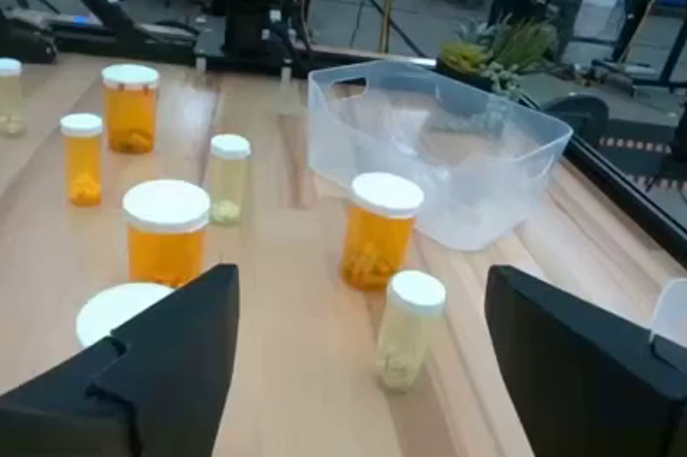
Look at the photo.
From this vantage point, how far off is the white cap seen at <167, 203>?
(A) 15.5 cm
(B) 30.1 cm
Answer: B
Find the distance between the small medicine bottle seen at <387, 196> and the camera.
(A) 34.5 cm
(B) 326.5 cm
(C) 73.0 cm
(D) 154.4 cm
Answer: A
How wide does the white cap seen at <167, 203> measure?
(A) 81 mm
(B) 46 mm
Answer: B
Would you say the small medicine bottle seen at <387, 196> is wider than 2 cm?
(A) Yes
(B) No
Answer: A
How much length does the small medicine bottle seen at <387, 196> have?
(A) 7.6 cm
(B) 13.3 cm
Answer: A
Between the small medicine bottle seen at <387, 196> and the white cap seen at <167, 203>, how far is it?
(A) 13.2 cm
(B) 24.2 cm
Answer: A
